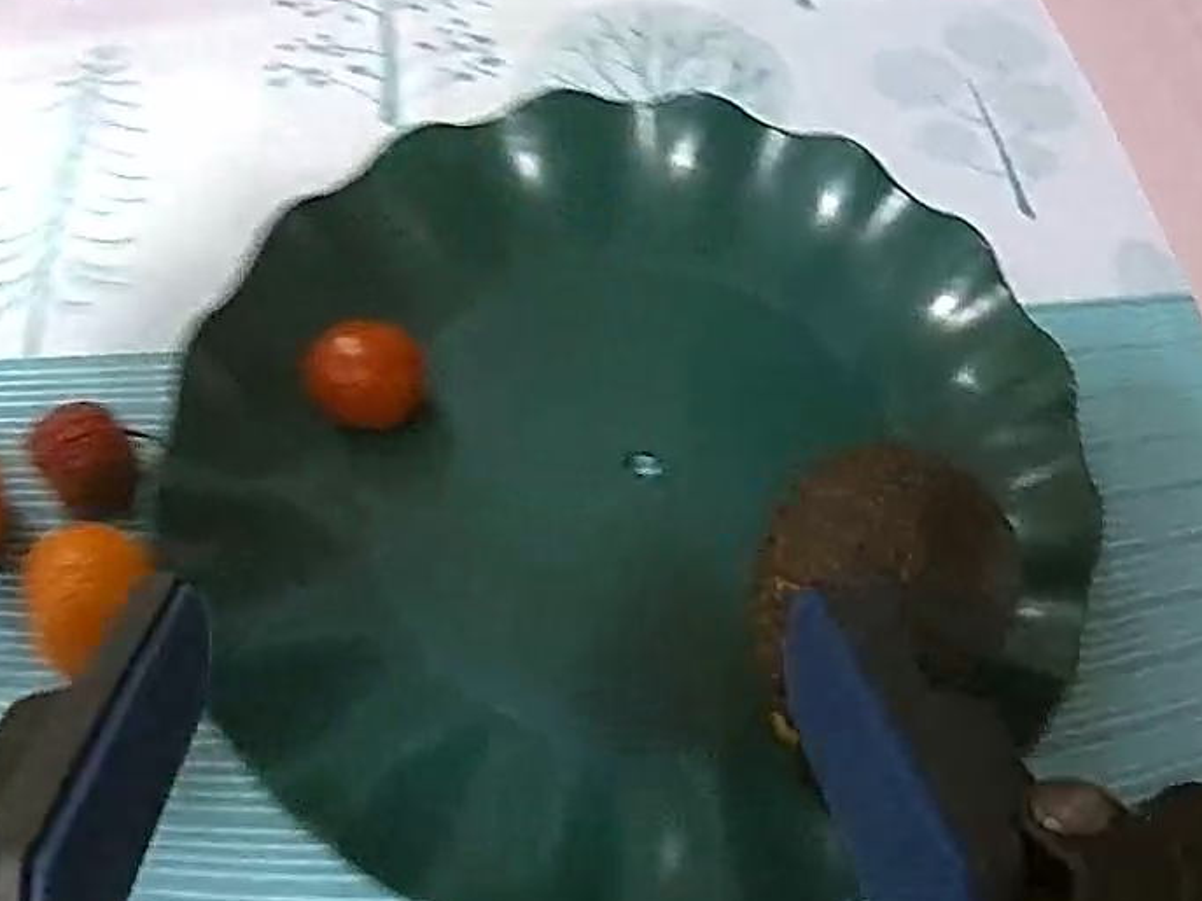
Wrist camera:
To shift a digital zoom from framing the dark avocado to framing the small red tomato at (366, 377), which horizontal direction must the view pan in the image, right or left?

left

Tap the small red tomato at (366, 377) on its left side, camera view. Does the small red tomato at (366, 377) end up farther or closer, relative to the dark avocado?

closer

